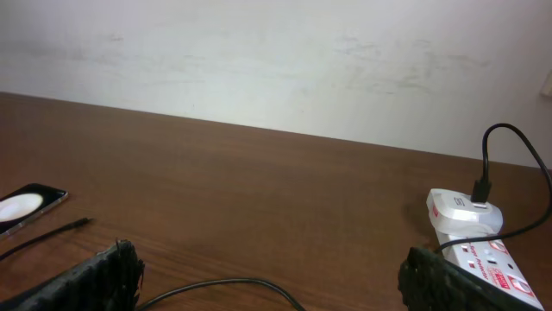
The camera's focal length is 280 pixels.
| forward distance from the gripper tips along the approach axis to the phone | 0.25 metres |
